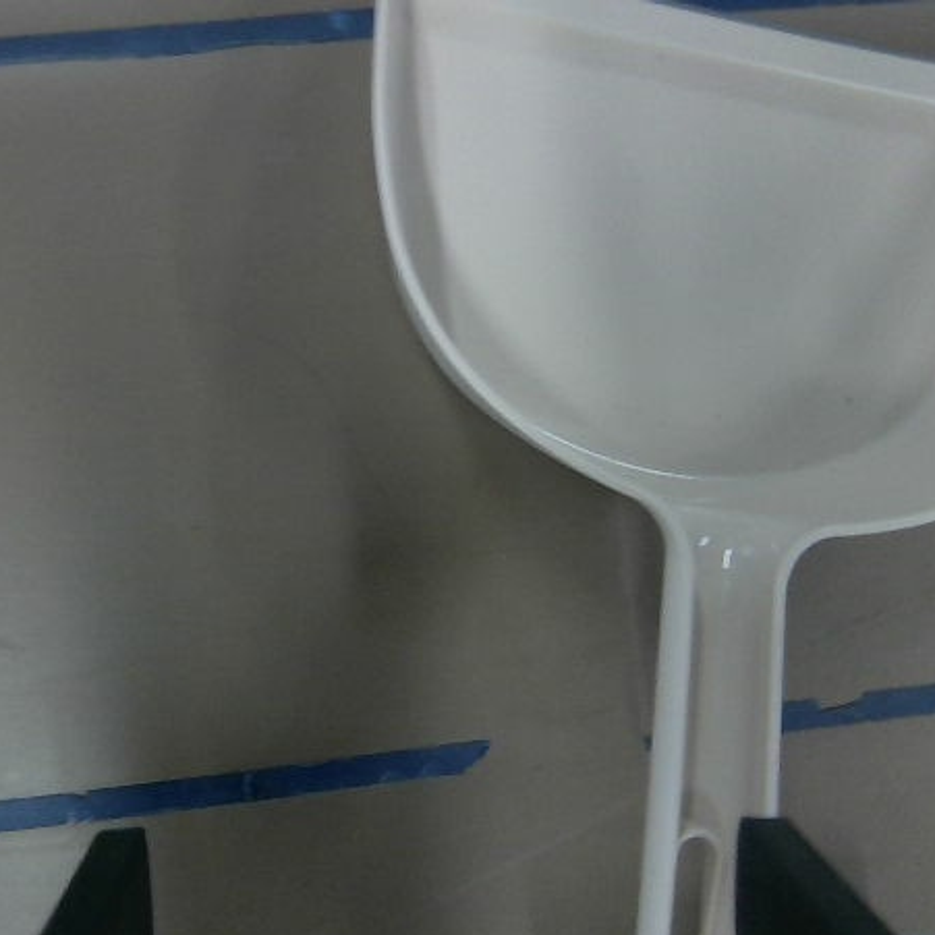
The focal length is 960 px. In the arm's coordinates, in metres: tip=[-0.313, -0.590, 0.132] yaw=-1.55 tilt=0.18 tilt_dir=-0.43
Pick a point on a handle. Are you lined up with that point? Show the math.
Handle: at (726, 564)
Where the gripper would land: (368, 702)
Offset right in the image: about 0.090 m
Offset up in the image: about 0.044 m
Image right, in the arm's axes = (cos(yaw), sin(yaw)) = (cos(-1.55), sin(-1.55)) = (0.021, -1.000)
Image up, in the arm's axes = (-sin(yaw), cos(yaw)) = (1.000, 0.021)
Move = offset right * image right + offset up * image up = 0.090 * (0.021, -1.000) + 0.044 * (1.000, 0.021) = (0.046, -0.089) m
New position = tip + move = (-0.313, -0.590) + (0.046, -0.089) = (-0.267, -0.679) m
Length of the move = sqrt(0.046^2 + (-0.089)^2) = 0.100 m
Lined up (within 0.02 m)? 0.100 >= 0.02, so no
